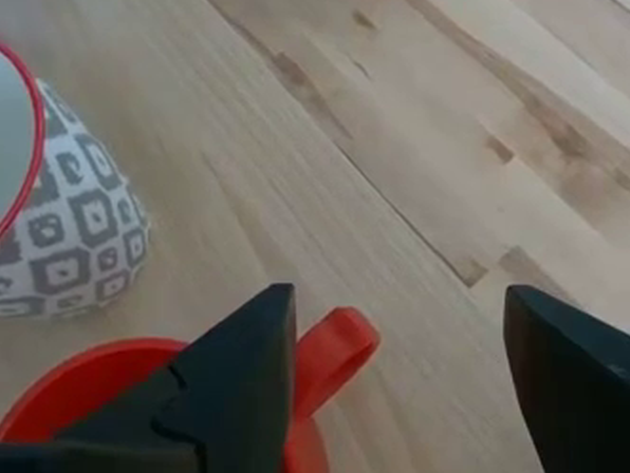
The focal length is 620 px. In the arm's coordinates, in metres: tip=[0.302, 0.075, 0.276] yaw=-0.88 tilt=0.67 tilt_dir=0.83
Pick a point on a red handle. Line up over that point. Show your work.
Red handle: at (331, 339)
Spot straight below the gripper: (425, 361)
Gap right in the picture ≈ -0.026 m
Gap up in the picture ≈ 0.000 m
Picture right, in the arm's axes = (cos(yaw), sin(yaw)) = (cos(-0.88), sin(-0.88)) = (0.637, -0.771)
Picture up, in the arm's axes = (-sin(yaw), cos(yaw)) = (0.771, 0.637)
Move = gap right × picture right + gap up × picture up = -0.026 × (0.637, -0.771) + 0.000 × (0.771, 0.637) = (-0.017, 0.020) m
New position = tip + move = (0.302, 0.075) + (-0.017, 0.020) = (0.285, 0.095) m
Distance to move = √((-0.017)² + 0.020²) = 0.026 m
Lined up to begin with (within 0.02 m)? 0.026 ≥ 0.02, so no
